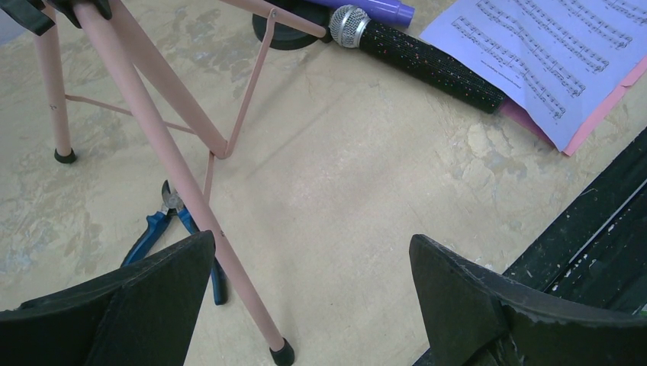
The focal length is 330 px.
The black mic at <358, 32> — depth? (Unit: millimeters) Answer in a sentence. The distance between the lens and the black mic at <358, 32> is 410 millimeters.
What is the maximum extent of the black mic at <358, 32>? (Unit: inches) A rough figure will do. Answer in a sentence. The estimate for the length of the black mic at <358, 32> is 9 inches.
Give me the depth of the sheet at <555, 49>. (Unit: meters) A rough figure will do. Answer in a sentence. The camera is separated from the sheet at <555, 49> by 0.41 meters.
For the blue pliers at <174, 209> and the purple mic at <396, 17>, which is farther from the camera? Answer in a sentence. Checking the blue pliers at <174, 209> against the purple mic at <396, 17>, the farther from the camera turns out to be the purple mic.
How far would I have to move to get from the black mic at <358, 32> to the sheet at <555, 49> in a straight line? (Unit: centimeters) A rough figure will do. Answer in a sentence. From the black mic at <358, 32> to the sheet at <555, 49> it is 25 centimeters.
